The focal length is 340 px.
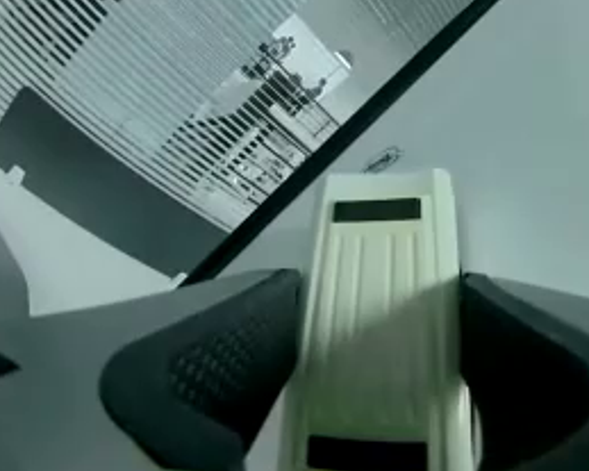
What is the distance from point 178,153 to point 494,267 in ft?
3.025

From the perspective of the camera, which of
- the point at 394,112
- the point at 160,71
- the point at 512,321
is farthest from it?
the point at 160,71

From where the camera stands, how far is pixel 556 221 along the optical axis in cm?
10.1

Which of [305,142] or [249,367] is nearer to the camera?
[249,367]

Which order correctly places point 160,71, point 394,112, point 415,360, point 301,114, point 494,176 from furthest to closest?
point 301,114
point 160,71
point 394,112
point 494,176
point 415,360

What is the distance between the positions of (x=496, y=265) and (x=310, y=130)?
2.930ft

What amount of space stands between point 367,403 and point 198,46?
33.77 inches

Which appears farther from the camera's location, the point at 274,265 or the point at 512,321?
the point at 274,265

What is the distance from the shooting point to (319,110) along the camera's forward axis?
36.02 inches

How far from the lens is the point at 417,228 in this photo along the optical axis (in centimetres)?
10.5

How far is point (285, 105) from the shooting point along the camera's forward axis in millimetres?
892

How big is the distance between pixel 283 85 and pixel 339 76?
0.158 meters

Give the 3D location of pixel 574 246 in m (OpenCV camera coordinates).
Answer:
(0.091, 0.010, 0.094)

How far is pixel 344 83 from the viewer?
34.31 inches

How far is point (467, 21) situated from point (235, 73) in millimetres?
748

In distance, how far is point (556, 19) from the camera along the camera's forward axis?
0.390 ft

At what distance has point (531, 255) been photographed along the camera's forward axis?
4.14 inches

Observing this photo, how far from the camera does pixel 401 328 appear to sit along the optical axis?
0.323ft

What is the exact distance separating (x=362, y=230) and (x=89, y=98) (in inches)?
36.25

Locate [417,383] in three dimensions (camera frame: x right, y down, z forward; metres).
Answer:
(0.031, 0.042, 0.092)

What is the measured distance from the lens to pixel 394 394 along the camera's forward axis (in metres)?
0.093

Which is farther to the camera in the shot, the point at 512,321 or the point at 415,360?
the point at 415,360

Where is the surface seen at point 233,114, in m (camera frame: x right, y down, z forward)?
(-0.171, -0.305, 0.885)
